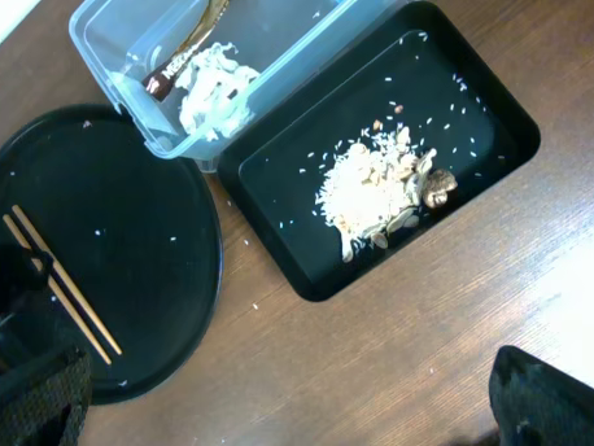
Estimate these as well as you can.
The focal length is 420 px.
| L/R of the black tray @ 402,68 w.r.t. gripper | right |
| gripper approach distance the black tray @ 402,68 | 0.387 m |
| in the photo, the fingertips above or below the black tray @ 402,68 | below |
